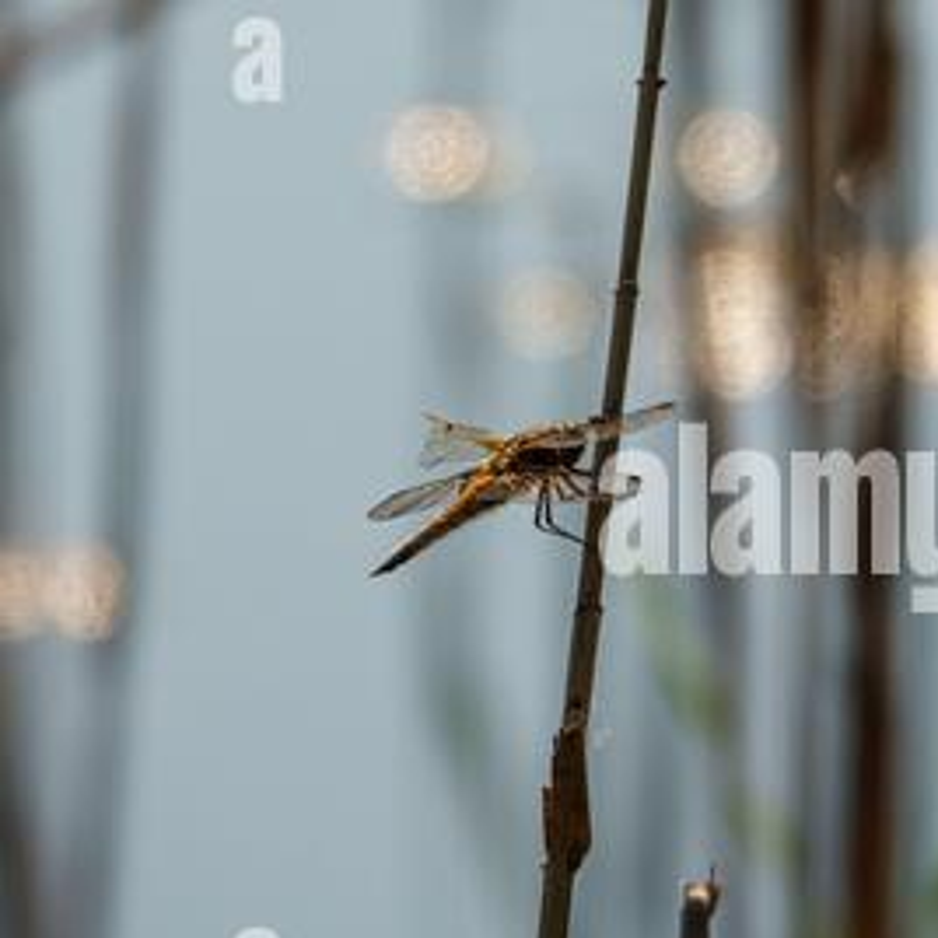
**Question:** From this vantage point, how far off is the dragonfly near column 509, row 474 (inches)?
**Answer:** 25.9 in.

